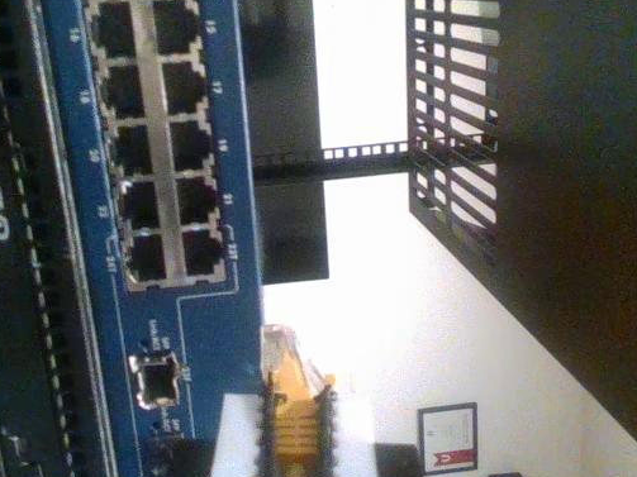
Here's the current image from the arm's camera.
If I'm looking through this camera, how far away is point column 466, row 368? 309.4 centimeters
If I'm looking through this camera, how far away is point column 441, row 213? 56.7 centimeters
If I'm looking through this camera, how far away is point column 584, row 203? 34.7 centimeters
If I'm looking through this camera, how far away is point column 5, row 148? 17.5 centimeters
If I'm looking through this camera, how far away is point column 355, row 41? 206.5 centimeters
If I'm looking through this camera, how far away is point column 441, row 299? 305.1 centimeters
